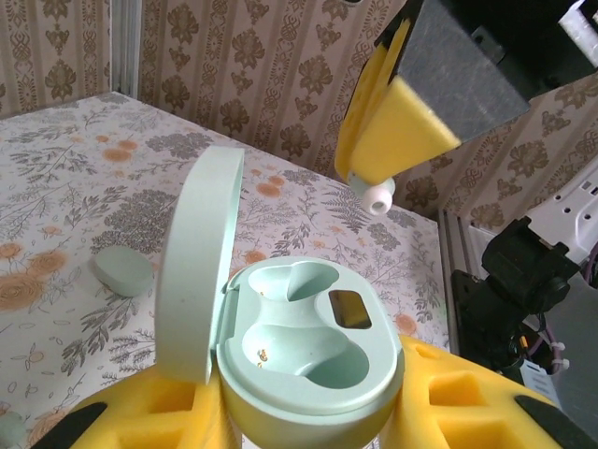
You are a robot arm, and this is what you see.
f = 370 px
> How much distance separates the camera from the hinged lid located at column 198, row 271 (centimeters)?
Somewhere near 6 centimeters.
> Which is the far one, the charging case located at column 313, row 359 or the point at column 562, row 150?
That's the point at column 562, row 150.
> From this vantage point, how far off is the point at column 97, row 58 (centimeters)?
72 centimeters from the camera.
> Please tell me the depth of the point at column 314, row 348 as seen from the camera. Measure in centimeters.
Somewhere near 8 centimeters.
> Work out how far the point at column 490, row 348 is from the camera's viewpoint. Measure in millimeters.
Looks like 434 millimeters.
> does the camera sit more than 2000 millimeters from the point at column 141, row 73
No
